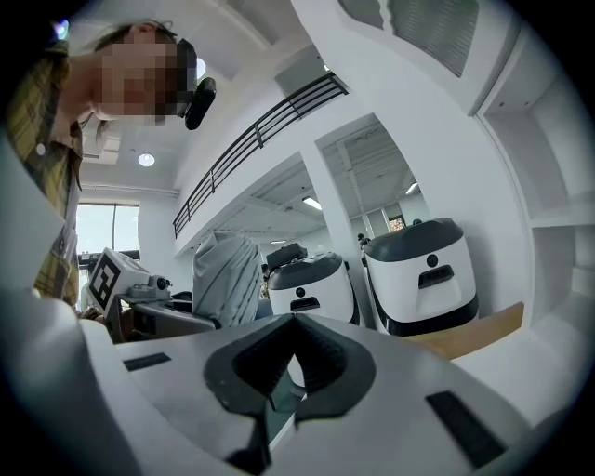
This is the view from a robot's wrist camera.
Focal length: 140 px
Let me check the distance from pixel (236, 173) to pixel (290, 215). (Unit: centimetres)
about 216.5cm
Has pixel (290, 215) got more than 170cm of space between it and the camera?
yes
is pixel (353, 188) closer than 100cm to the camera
no
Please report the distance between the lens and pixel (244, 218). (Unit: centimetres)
about 346.7cm
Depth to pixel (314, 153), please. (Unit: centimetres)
about 145.9cm
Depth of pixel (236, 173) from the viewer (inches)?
about 83.3in
